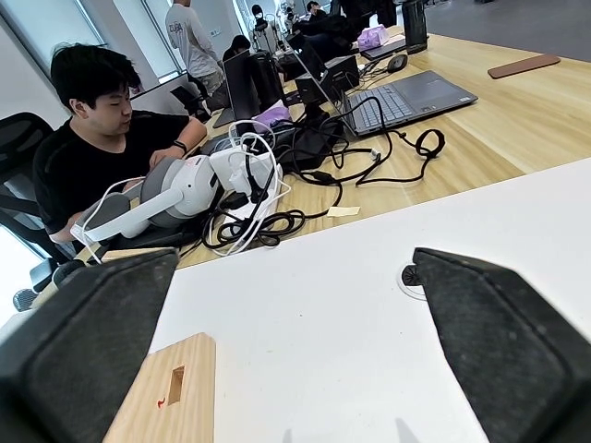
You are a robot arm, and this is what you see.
Going by depth from the camera, is the point at 272,84 the nearer one relative to the point at 468,141?
Answer: Nope
Going by depth from the camera, is the point at 80,284 the nearer one relative to the point at 203,214?
Answer: Yep
Going by depth from the camera, is the point at 508,341 the nearer one relative to the point at 255,303?
Answer: Yep
How much distance separates the camera from the point at 285,202?
Answer: 527 millimeters.
Q: distance between the point at 468,141 and the point at 203,214?
Answer: Somewhere around 487 millimeters.
